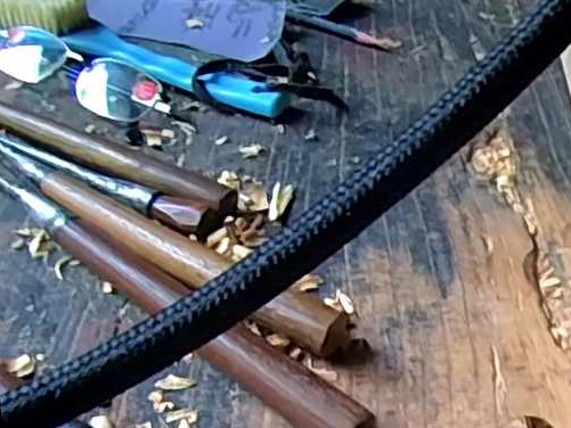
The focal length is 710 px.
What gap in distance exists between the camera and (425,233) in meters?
0.320

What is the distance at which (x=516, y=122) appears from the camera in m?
0.396

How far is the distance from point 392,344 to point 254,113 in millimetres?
173

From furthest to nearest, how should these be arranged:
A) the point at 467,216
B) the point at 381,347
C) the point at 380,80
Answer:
the point at 380,80
the point at 467,216
the point at 381,347

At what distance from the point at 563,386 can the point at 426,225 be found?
9.6 centimetres

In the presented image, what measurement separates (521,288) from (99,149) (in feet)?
0.668

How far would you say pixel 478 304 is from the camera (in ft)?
0.936

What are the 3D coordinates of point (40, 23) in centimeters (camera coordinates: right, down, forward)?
(-14.8, -11.5, 42.6)

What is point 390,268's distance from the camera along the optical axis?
0.991 ft

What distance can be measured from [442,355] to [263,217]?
105mm

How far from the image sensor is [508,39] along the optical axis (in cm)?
47.7

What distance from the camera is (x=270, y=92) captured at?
0.387 metres

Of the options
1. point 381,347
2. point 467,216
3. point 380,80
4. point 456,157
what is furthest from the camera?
point 380,80

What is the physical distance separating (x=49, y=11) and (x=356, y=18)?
207 mm

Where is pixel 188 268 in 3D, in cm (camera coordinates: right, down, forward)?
(-3.9, 2.2, 28.1)

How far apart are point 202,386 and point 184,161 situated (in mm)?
143

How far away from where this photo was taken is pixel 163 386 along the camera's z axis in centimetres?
25.3

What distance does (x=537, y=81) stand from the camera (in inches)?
17.30

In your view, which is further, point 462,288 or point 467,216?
point 467,216

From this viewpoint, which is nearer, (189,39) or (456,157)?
(456,157)

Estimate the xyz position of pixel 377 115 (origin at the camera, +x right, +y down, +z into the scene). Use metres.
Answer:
(0.052, -0.056, 0.401)

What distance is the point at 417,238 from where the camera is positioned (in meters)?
0.317

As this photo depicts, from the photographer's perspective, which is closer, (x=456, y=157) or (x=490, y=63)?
(x=456, y=157)
